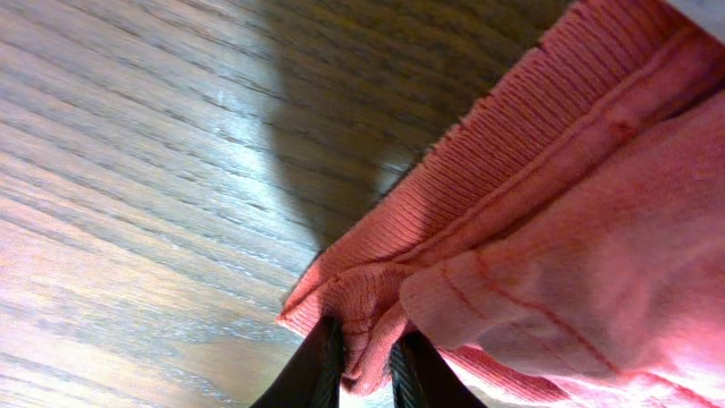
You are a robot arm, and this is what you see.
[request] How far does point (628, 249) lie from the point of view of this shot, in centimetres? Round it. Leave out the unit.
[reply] 6
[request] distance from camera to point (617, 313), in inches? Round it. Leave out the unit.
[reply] 3
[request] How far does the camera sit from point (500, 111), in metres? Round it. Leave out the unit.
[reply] 0.06
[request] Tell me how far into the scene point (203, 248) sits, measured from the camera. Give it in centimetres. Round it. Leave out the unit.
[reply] 9
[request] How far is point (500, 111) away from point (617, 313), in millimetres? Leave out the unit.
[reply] 46
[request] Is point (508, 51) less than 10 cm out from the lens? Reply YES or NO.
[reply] YES
